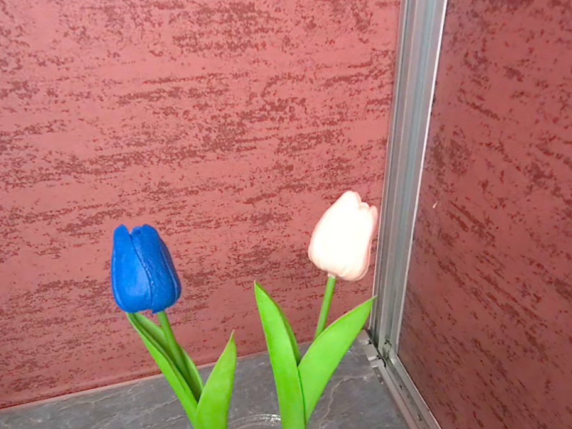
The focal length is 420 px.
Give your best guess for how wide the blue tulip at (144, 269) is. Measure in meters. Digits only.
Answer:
0.031
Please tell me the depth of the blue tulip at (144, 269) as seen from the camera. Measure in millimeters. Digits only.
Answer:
210
